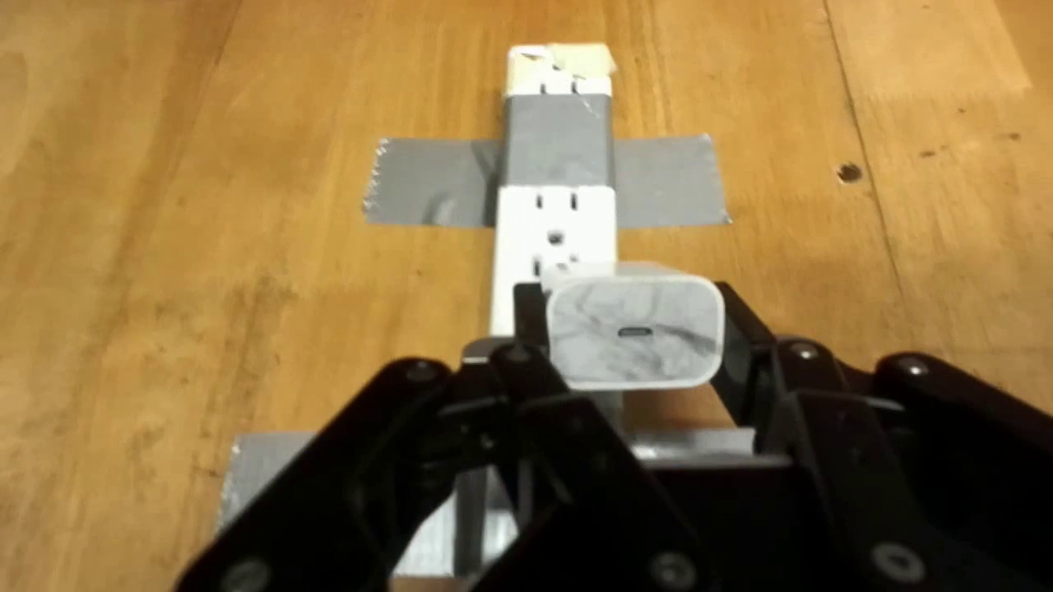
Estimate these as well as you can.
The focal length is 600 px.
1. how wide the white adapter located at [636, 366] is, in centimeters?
The white adapter located at [636, 366]: about 2.9 cm.
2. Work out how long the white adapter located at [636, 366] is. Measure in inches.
I'd put the white adapter located at [636, 366] at 1.7 in.
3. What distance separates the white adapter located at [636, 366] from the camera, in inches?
Somewhere near 5.9 in.
